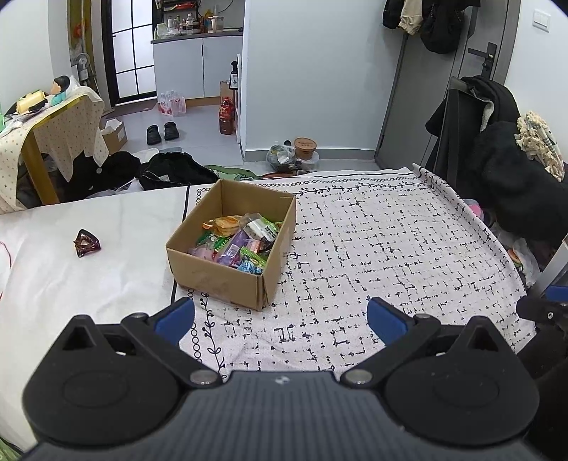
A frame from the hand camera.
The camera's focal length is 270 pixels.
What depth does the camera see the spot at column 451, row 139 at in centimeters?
59.2
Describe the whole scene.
A gripper with two dark fingers is held over a table covered with white and patterned cloths, where a box full of colourful packets sits. Behind the table are a grey door, dark clothing and bags, and a pair of dark shoes on the floor. A kitchen counter with white cabinets is visible further back.
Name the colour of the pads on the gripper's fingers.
The pads on the gripper's fingers are blue.
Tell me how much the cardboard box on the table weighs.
I can't tell the box's weight from a photo.
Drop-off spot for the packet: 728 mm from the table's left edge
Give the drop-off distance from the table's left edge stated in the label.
The label gives 728 mm.
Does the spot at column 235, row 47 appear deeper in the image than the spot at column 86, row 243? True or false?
true
